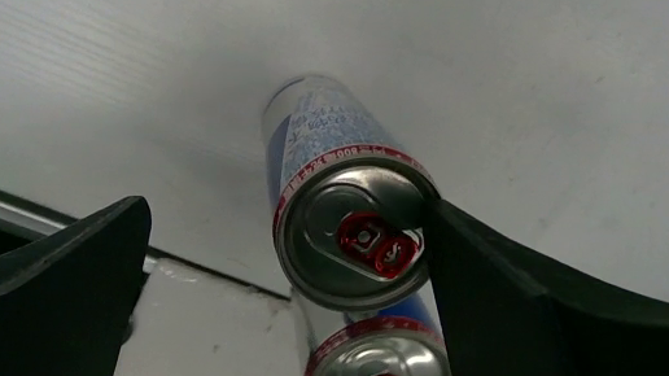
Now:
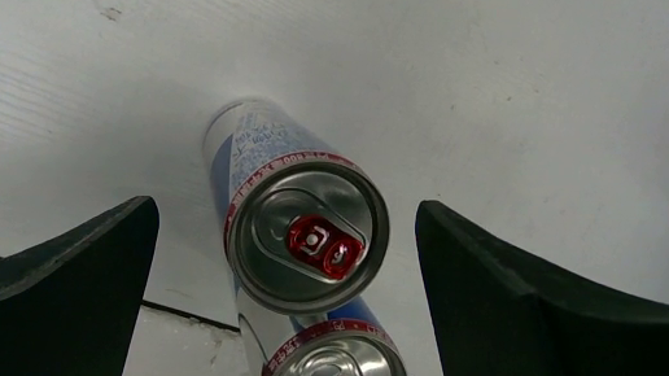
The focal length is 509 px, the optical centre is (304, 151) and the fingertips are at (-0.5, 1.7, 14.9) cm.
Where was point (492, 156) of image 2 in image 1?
[574, 141]
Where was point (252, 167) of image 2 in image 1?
[304, 159]
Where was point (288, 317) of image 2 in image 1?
[337, 310]
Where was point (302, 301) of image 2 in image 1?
[352, 297]
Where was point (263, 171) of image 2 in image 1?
[315, 165]
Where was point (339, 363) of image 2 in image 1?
[387, 359]
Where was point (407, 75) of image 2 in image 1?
[484, 52]
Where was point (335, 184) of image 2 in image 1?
[390, 181]
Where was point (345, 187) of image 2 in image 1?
[401, 184]
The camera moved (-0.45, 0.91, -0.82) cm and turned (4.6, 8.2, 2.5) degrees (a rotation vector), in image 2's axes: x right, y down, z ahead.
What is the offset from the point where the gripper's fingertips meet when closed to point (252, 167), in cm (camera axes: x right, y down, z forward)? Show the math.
Same point in image 1: (304, 159)
Lens distortion: small
With the camera's turn undone = (304, 159) rotated by (-4.6, -8.2, -2.5) degrees = (232, 202)
Parallax in y = 202 - 167 = 35 px
Pixels from centre = 202 - 151 = 51 px
Depth = (focal length · move down - pixels from centre · move ahead) / parallax = (509 · 0.91 - 51 · (-0.82)) / 35 = (463.19 - (-41.82)) / 35 = 505.01 / 35 = 14.4 cm
Right of the camera = (x - centre x) · depth / focal length = (252 - 304) · 14.4 / 509 = -1.5 cm
Down from the camera = (y - centre y) · depth / focal length = (167 - 151) · 14.4 / 509 = 0.5 cm
From the fingertips = (right, down, depth) - fingertips = (-1.5, 0.5, 14.4) - (-0.5, 1.7, 14.9) = (-1.0, -1.2, -0.5) cm
Between the fingers? maybe
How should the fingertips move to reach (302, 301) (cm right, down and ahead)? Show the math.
Same point in image 1: (352, 297)
Lens distortion: small
With the camera's turn undone = (352, 297) rotated by (-4.6, -8.2, -2.5) degrees = (287, 341)
Parallax in y = 341 - 301 = 40 px
Pixels from centre = 341 - 151 = 190 px
Depth = (focal length · move down - pixels from centre · move ahead) / parallax = (509 · 0.91 - 190 · (-0.82)) / 40 = (463.19 - (-155.8)) / 40 = 618.99 / 40 = 15.5 cm
Right of the camera = (x - centre x) · depth / focal length = (302 - 304) · 15.5 / 509 = -0.1 cm
Down from the camera = (y - centre y) · depth / focal length = (301 - 151) · 15.5 / 509 = 4.6 cm
From the fingertips = (right, down, depth) - fingertips = (-0.1, 4.6, 15.5) - (-0.5, 1.7, 14.9) = (0.4, 2.9, 0.6) cm
Between the fingers? no
